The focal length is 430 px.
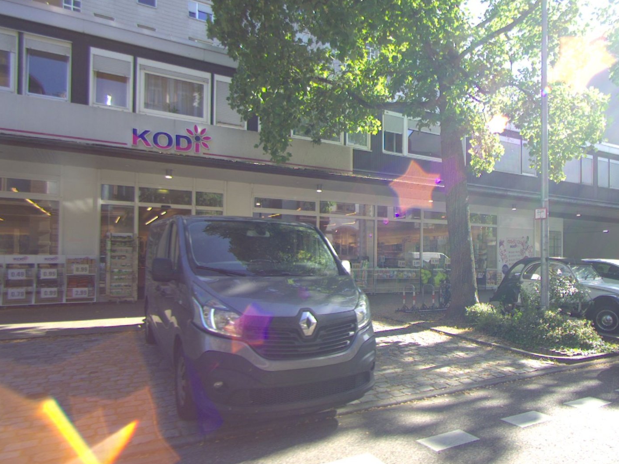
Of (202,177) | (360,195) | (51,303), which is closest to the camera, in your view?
(51,303)

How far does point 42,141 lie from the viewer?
982 cm

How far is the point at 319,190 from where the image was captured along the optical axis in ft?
48.5

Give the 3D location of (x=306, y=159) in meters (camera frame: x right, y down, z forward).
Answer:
(-0.06, -1.96, 12.40)

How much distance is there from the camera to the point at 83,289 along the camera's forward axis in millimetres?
11243

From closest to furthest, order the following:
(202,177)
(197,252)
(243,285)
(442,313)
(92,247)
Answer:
1. (243,285)
2. (197,252)
3. (442,313)
4. (92,247)
5. (202,177)

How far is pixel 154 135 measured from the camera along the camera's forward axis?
1074 centimetres

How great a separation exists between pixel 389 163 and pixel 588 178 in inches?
507

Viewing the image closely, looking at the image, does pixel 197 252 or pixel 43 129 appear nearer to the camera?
pixel 197 252

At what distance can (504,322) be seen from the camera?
7.70 m

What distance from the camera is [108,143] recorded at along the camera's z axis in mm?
10346

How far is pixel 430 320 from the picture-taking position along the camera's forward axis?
8.84 metres

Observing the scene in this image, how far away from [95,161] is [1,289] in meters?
3.65

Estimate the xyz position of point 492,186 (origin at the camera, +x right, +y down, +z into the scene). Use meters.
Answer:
(8.04, -1.92, 18.33)

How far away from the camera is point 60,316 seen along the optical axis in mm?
9262

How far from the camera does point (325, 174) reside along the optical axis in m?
12.6

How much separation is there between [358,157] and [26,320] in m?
10.7

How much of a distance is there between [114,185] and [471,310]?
1115 centimetres

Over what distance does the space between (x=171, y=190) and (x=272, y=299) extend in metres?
12.0

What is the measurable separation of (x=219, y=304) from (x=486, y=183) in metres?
17.0

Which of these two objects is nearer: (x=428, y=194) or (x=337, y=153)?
(x=337, y=153)

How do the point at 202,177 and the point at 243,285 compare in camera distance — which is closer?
the point at 243,285

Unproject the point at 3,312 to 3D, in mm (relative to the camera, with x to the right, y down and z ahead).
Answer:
(-6242, 1611, 9540)
